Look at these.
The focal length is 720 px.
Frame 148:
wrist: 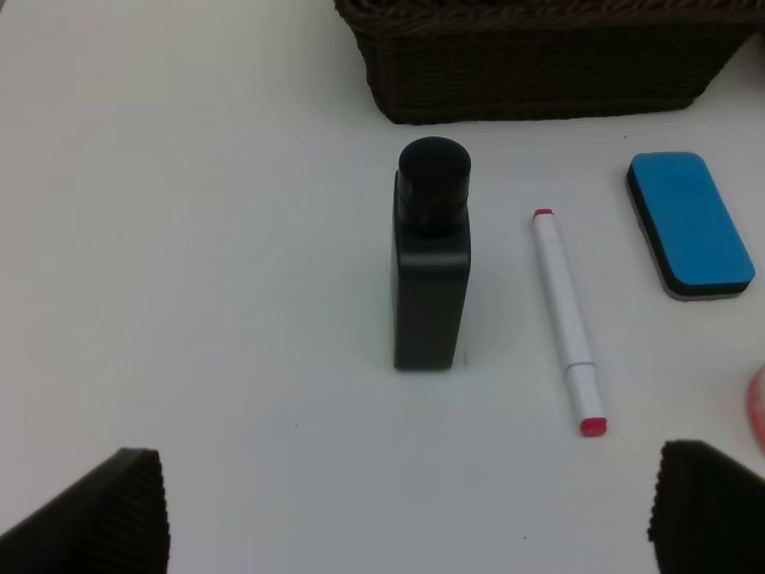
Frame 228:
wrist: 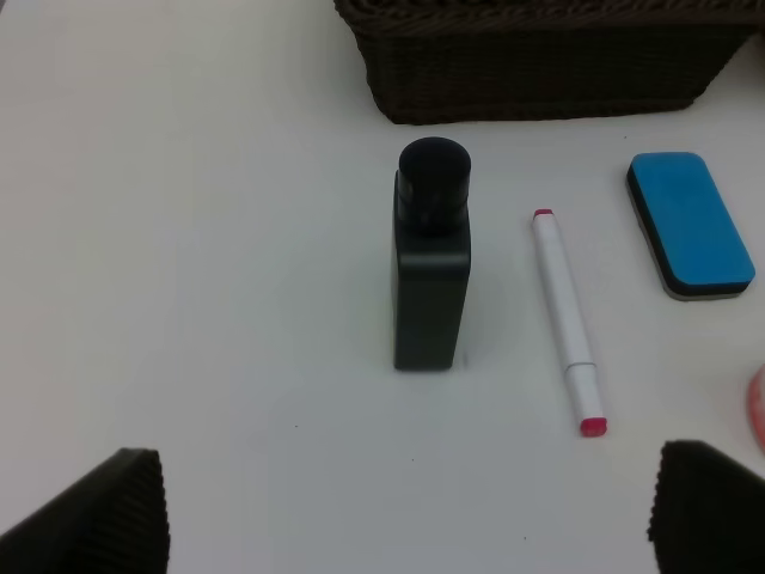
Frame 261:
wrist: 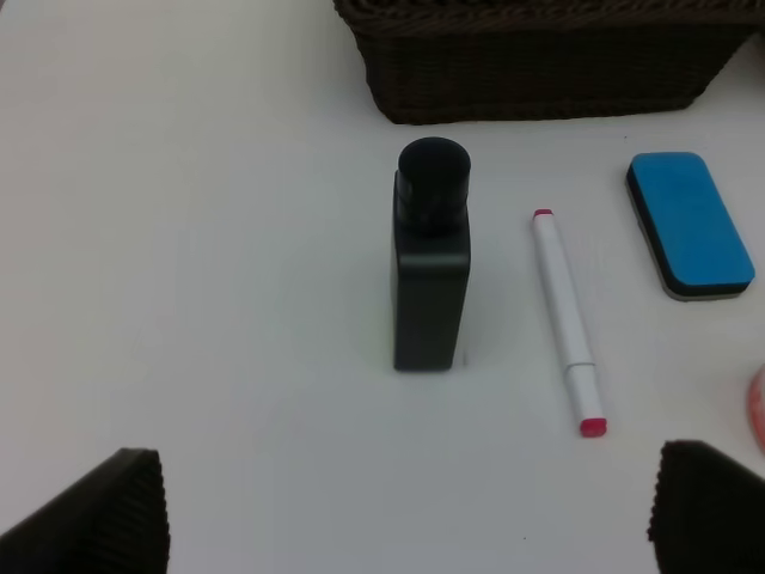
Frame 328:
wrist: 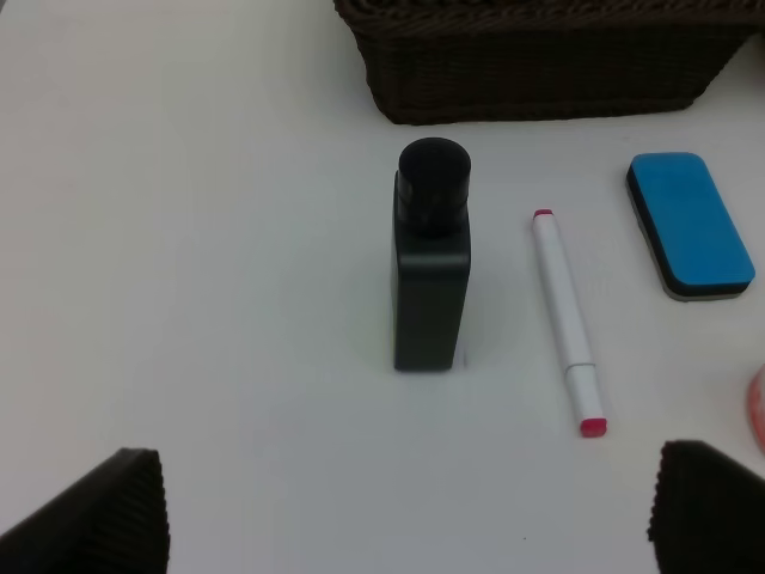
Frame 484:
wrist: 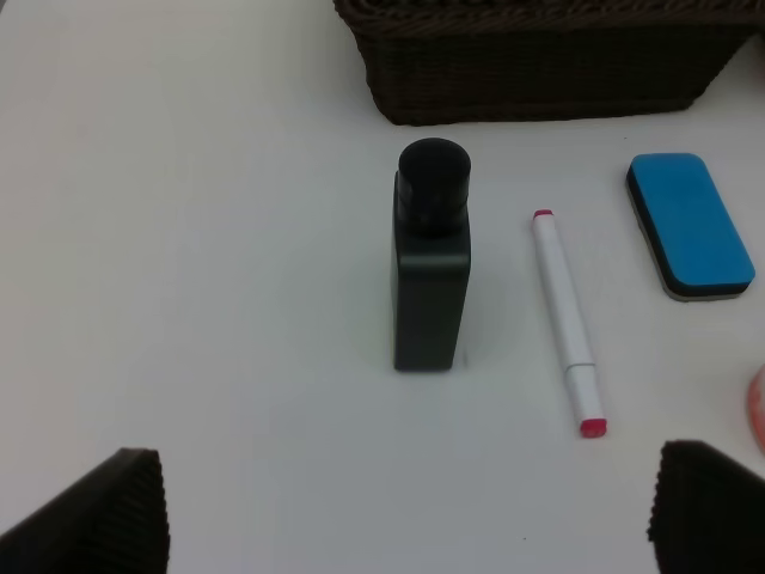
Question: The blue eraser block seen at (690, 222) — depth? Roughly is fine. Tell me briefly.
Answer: The depth is 46 cm.

